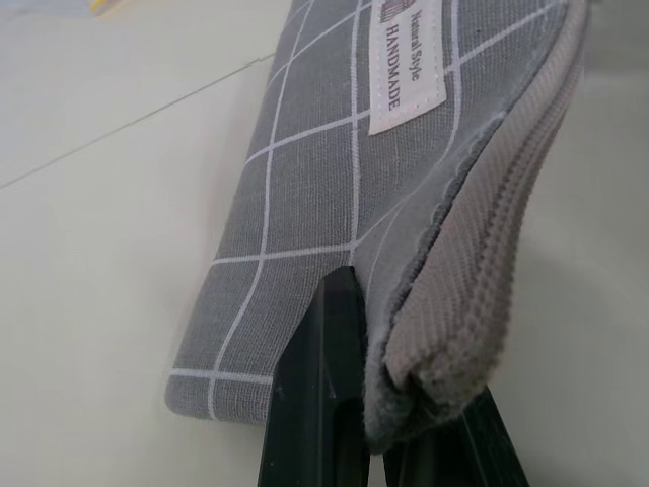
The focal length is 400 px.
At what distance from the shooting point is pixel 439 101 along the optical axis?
0.315ft

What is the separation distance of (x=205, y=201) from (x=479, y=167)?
0.158m

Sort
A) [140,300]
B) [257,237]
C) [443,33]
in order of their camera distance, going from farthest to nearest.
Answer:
[140,300]
[257,237]
[443,33]

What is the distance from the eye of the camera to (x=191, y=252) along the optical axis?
174 mm

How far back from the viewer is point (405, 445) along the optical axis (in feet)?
0.202

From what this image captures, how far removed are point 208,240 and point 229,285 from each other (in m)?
0.058

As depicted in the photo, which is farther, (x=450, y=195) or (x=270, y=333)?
(x=270, y=333)

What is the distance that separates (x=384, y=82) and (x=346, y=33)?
35mm

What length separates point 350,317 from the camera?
6.9cm

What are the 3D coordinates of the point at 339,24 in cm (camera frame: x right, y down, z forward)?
(0.5, -7.7, 13.9)

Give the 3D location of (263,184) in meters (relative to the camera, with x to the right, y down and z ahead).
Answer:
(-0.020, -0.020, 0.134)

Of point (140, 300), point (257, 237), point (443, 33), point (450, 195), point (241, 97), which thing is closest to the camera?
point (450, 195)

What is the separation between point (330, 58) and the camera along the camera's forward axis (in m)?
0.135

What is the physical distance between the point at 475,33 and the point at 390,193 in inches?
1.64

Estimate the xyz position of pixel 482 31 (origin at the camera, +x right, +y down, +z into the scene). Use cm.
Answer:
(3.6, -4.9, 9.1)

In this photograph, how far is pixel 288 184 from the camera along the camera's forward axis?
0.413 ft

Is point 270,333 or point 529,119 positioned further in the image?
point 270,333

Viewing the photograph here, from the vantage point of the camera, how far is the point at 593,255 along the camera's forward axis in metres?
0.129

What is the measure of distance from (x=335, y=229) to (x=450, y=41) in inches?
2.19

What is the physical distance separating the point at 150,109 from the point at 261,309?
0.686ft

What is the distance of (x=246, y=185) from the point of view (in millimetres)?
141

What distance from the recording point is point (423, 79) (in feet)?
0.334

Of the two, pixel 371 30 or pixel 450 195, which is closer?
pixel 450 195
